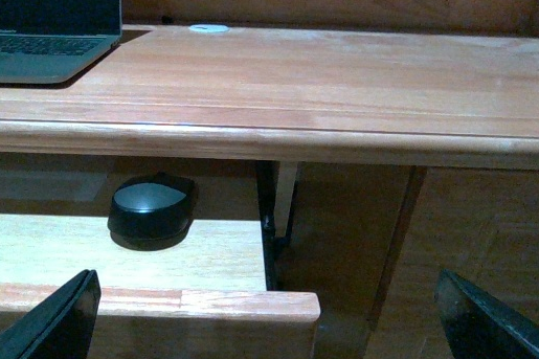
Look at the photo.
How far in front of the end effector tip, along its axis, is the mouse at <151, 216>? 17.0 cm
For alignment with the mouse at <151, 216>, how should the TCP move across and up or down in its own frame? Left: 6.0 cm, down: 9.5 cm
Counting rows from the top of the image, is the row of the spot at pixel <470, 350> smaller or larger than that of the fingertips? Larger
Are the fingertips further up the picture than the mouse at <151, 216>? No
